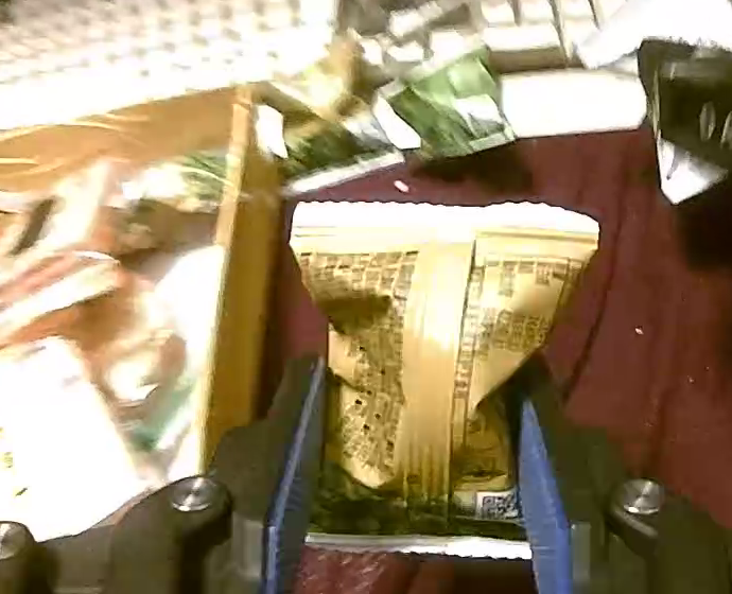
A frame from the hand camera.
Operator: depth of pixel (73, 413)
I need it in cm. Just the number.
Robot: 17.8
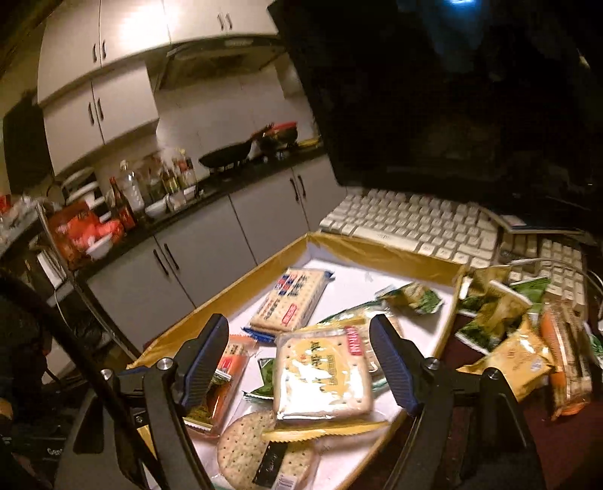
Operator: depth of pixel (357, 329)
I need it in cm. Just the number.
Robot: 17.5
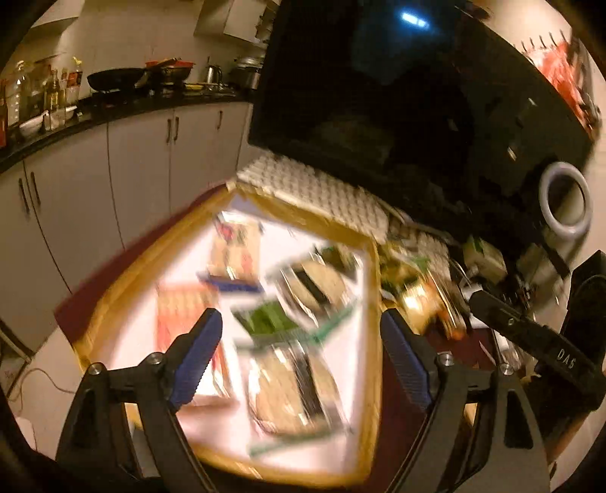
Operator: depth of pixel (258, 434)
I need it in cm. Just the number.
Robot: 13.4
